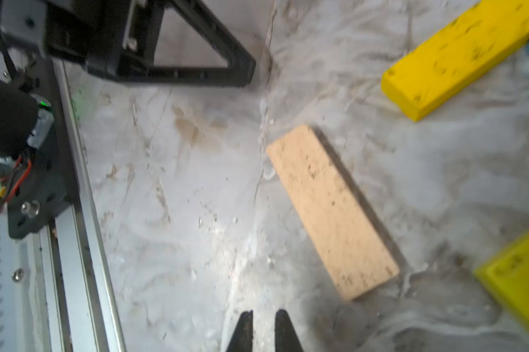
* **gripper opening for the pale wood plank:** 2.9 cm
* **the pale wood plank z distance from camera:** 12.7 cm
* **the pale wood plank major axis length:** 8.8 cm
